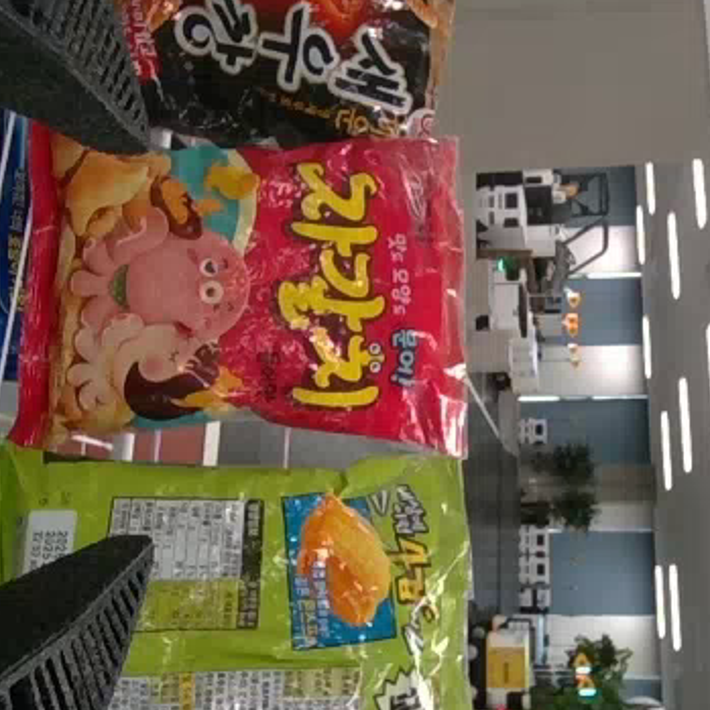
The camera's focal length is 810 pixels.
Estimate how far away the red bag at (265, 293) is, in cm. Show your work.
Physical size: about 20.3 cm
Edges: (30, 286), (461, 300)
Apparent size = sqrt((461 - 30)^2 + (300 - 286)^2) = 431 px
Distance = focal length * physical size / apparent size = 810 * 20.3 / 431 = 38.2 cm
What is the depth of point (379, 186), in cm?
42.0
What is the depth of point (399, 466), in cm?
39.9
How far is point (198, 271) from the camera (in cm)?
36.4
